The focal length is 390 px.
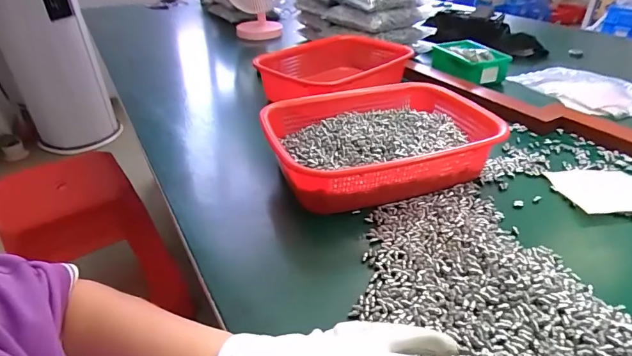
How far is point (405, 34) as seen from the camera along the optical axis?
0.928 metres

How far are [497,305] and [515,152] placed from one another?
30.0cm

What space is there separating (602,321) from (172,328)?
13.10 inches

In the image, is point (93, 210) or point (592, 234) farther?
point (93, 210)

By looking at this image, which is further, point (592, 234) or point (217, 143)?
point (217, 143)

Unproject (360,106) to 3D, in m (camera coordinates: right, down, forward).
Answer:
(0.069, -0.110, 0.601)

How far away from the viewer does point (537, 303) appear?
1.070 feet

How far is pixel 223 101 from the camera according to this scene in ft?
4.999

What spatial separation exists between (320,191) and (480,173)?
0.229 metres

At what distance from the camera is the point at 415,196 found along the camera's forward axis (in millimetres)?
472

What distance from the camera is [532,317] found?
1.043 feet

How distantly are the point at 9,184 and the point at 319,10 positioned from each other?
0.882 metres

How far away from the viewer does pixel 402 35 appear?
2.956ft

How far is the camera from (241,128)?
5.039 ft

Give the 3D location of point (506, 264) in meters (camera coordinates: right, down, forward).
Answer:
(0.175, 0.080, 0.356)

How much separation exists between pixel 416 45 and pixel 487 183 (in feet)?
1.768

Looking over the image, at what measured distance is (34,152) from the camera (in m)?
2.027

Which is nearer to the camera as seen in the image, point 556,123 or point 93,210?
point 556,123

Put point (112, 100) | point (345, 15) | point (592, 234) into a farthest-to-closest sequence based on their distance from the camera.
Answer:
point (112, 100) > point (345, 15) > point (592, 234)

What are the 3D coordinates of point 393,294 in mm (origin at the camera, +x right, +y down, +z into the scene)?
(69, 104, 349)

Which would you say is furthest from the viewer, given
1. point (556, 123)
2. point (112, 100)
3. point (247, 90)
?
point (112, 100)

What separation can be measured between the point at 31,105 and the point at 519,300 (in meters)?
2.248

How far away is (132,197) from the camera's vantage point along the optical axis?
987 mm
